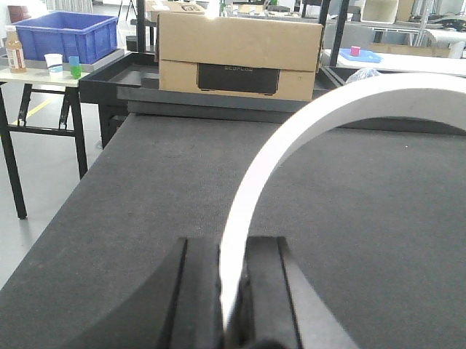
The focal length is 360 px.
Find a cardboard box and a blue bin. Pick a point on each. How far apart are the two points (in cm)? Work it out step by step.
Cardboard box: pixel (240, 55), depth ≈ 104.5 cm
Blue bin: pixel (65, 32), depth ≈ 157.0 cm
Difference in the image plane ≈ 76.4 cm
Depth difference = 157.0 - 104.5 = 52.5 cm
Straight-line distance = √(difference in the image plane² + depth difference²) = √(76.4² + 52.5²) = 92.7 cm
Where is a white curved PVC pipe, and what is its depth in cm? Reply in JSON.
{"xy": [292, 138], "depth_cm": 13.3}
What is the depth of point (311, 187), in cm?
77.8
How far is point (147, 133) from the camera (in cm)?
98.8
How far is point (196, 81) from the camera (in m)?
1.077
